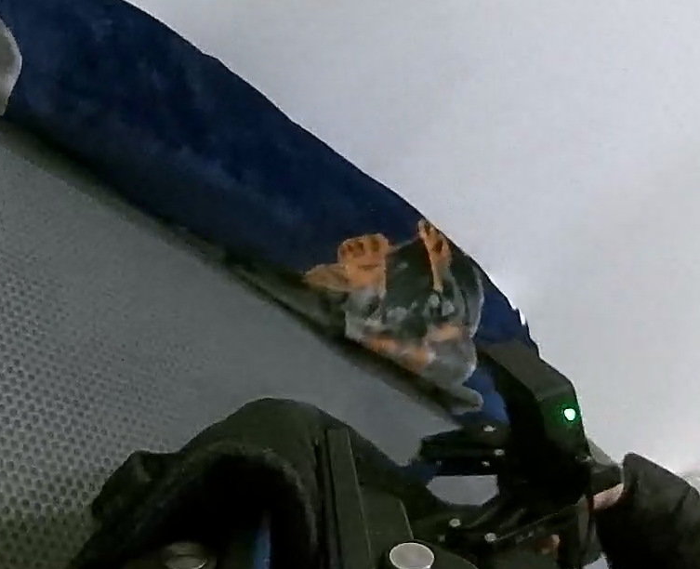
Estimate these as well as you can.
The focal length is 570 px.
1. How far does the camera sit from pixel x=649, y=62? [cm] Just the number.
48.8
2. Looking at this photo, is pixel x=598, y=545 or pixel x=407, y=549 farther from where the picture was taken?
pixel x=598, y=545
3. Find the depth of pixel x=454, y=35. [cm] Just the number.
44.0
4. What's the depth of pixel x=458, y=215 in this frame? [cm] Just the number.
57.0
5. Estimate how far from the lens pixel x=255, y=30 is. [cm] Just the number.
40.0
6. Checking: how far is pixel x=666, y=297 from my camera right now? [cm] Just the number.
75.4
